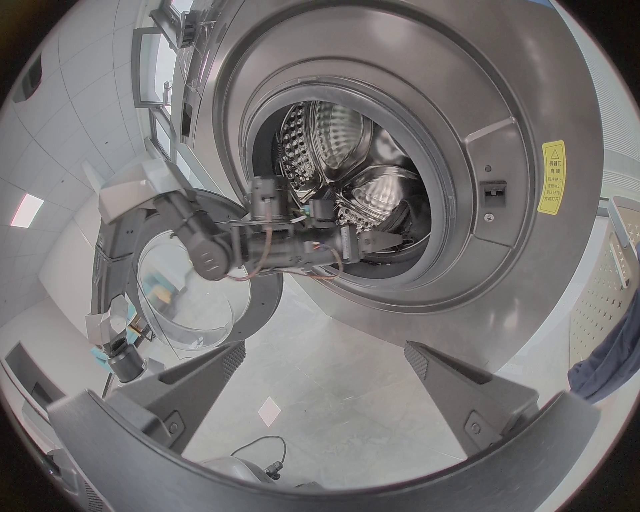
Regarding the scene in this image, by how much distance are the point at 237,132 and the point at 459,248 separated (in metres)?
0.326

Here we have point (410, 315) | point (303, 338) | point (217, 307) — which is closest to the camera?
point (410, 315)

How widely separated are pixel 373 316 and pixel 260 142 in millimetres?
418

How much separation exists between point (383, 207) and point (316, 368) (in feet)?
1.883

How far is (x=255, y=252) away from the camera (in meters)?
0.221

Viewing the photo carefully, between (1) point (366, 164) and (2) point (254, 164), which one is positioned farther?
(1) point (366, 164)

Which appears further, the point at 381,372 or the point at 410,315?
the point at 381,372

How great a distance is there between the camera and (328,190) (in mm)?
536

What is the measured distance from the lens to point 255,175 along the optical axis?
0.868 ft

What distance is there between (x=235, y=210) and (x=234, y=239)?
0.159m

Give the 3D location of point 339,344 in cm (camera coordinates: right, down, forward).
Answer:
(6.5, 31.3, 56.8)

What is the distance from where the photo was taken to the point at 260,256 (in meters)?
0.222

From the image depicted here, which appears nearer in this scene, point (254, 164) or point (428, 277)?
point (428, 277)

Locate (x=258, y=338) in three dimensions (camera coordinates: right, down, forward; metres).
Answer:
(-0.309, 0.413, 0.788)

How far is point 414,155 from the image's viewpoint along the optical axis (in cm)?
11.4

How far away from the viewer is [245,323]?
1.442 ft

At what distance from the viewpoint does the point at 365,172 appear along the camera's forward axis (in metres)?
0.459

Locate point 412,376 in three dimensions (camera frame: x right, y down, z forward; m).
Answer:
(0.248, 0.325, 0.374)

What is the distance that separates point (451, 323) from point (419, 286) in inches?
3.78

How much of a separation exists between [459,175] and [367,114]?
8.5 centimetres

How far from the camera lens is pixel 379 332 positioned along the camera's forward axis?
1.496 ft

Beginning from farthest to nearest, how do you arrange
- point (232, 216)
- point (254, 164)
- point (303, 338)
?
point (303, 338)
point (232, 216)
point (254, 164)

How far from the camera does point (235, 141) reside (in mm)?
227
